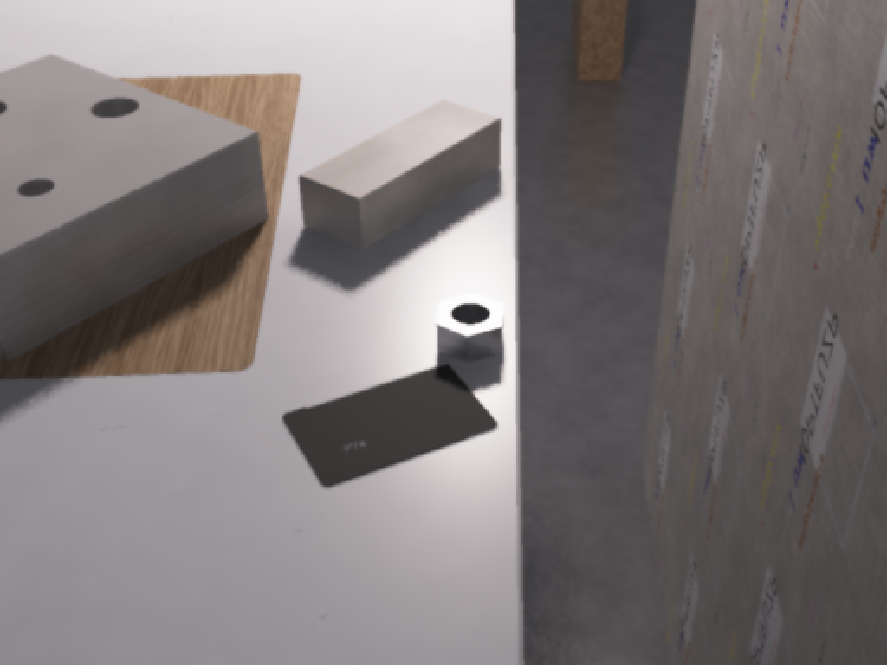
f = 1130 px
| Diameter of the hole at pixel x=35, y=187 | 2 cm |
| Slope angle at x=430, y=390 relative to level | 0° |
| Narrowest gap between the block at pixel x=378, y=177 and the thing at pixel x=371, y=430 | 12 cm |
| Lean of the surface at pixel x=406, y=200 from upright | 0° |
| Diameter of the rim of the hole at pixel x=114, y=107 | 3 cm |
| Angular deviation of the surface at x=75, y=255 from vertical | 0° |
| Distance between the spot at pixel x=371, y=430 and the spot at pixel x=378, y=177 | 18 cm |
